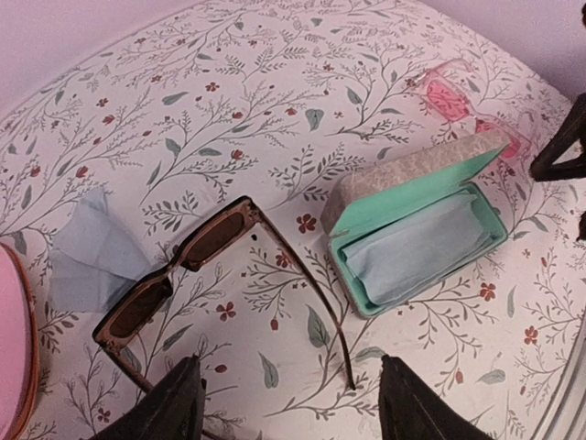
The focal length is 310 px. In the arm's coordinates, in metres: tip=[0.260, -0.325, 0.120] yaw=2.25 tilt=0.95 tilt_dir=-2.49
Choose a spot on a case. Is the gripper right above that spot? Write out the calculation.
Case: pixel (375, 196)
Where the gripper would land: (283, 374)
Gap right in the picture ≈ 0.051 m
Gap up in the picture ≈ 0.095 m
Picture right, in the arm's axes = (cos(yaw), sin(yaw)) = (cos(2.25), sin(2.25)) = (-0.628, 0.778)
Picture up, in the arm's axes = (-sin(yaw), cos(yaw)) = (-0.778, -0.628)
Move = gap right × picture right + gap up × picture up = 0.051 × (-0.628, 0.778) + 0.095 × (-0.778, -0.628) = (-0.106, -0.020) m
New position = tip + move = (0.260, -0.325) + (-0.106, -0.020) = (0.154, -0.345) m
Distance to move = √((-0.106)² + (-0.020)²) = 0.108 m
Lined up (within 0.02 m)? 0.108 ≥ 0.02, so no
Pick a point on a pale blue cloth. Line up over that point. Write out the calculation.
Pale blue cloth: pixel (407, 254)
Where the gripper would land: (283, 374)
Gap right in the picture ≈ 0.095 m
Gap up in the picture ≈ 0.086 m
Picture right, in the arm's axes = (cos(yaw), sin(yaw)) = (cos(2.25), sin(2.25)) = (-0.628, 0.778)
Picture up, in the arm's axes = (-sin(yaw), cos(yaw)) = (-0.778, -0.628)
Move = gap right × picture right + gap up × picture up = 0.095 × (-0.628, 0.778) + 0.086 × (-0.778, -0.628) = (-0.127, 0.020) m
New position = tip + move = (0.260, -0.325) + (-0.127, 0.020) = (0.133, -0.305) m
Distance to move = √((-0.127)² + 0.020²) = 0.129 m
Lined up to begin with (within 0.02 m)? 0.129 ≥ 0.02, so no
